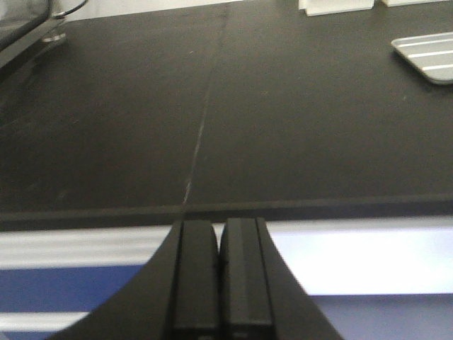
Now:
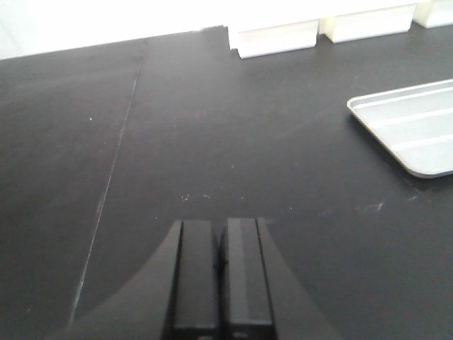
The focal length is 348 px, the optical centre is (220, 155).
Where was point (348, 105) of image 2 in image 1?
[392, 43]
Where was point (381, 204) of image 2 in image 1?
[405, 97]
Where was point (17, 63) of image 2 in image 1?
[124, 18]
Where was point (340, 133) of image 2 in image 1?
[383, 61]
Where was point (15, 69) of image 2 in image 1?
[124, 21]
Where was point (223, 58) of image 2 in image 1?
[293, 15]
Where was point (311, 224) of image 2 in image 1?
[353, 105]
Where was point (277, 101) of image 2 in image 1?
[336, 43]
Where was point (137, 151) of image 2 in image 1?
[228, 69]
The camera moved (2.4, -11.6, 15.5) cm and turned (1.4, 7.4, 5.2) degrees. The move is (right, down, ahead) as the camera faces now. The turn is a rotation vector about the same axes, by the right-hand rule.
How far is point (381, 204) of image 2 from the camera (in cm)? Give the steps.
Same point in image 1: (405, 97)
Lens distortion: small
With the camera's turn undone = (405, 97) rotated by (-1.4, -7.4, -5.2) degrees = (345, 95)
Shift in y = 95 - 204 = -109 px
Pixels from centre = 95 - 155 = -60 px
Depth = (focal length * move down - pixels from centre * move ahead) / shift = (348 * (-11.6) - (-60) * 15.5) / (-109) = (-4036.8 - (-930)) / (-109) = -3106.8 / (-109) = 28.5 cm
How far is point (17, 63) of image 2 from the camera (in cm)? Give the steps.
Same point in image 1: (124, 18)
Lens distortion: small
With the camera's turn undone = (124, 18) rotated by (-1.4, -7.4, -5.2) degrees = (62, 33)
Shift in x = 62 - 17 = 45 px
Pixels from centre = 62 - 220 = -158 px
Depth = (focal length * move right - pixels from centre * move ahead) / shift = (348 * 2.4 - (-158) * 15.5) / 45 = (835.2 - (-2449)) / 45 = 3284.2 / 45 = 73.0 cm
